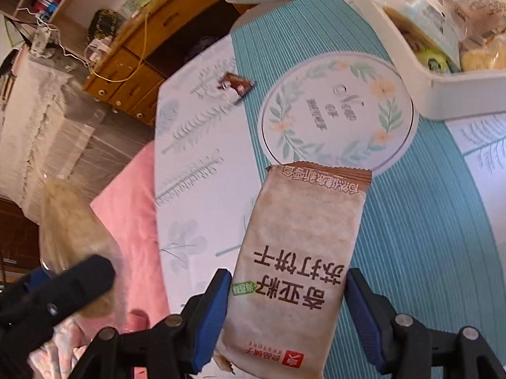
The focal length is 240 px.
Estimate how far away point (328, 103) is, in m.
0.271
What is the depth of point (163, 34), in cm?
74.7
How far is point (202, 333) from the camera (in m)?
0.073
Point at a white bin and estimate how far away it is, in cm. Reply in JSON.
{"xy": [463, 94], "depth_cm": 15.1}
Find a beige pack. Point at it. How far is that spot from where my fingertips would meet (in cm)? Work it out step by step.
Where the fingertips would meet: pixel (289, 276), depth ~ 12.9 cm
Beige pack: pixel (299, 242), depth ~ 11.5 cm
Ahead = object depth - fingertip depth = 11.5 - 12.9 = -1.4 cm
Right of the fingertips ~ 0.4 cm
Down from the fingertips ~ -2.1 cm
Total distance = sqrt(ahead**2 + right**2 + down**2) = sqrt((-1.4)**2 + 0.4**2 + (-2.1)**2) = 2.6 cm
